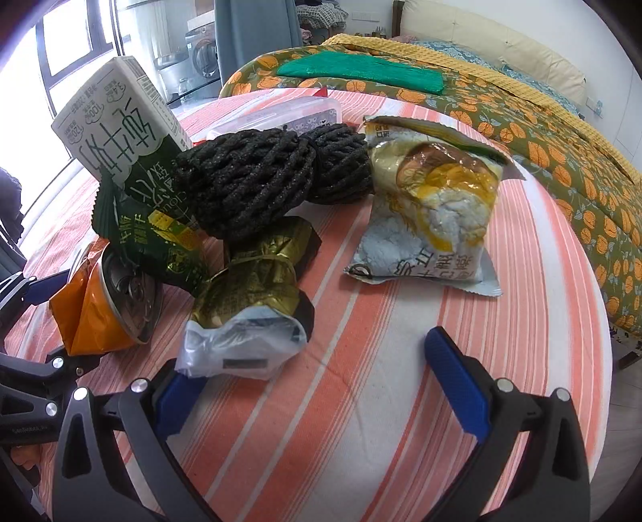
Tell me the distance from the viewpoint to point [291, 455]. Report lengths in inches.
3 in.

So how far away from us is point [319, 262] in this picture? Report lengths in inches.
5 in.

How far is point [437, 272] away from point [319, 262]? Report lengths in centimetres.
6 cm.

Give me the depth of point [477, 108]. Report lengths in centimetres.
29 cm.

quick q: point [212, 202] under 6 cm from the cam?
No.

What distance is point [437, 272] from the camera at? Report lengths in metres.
0.11 m.

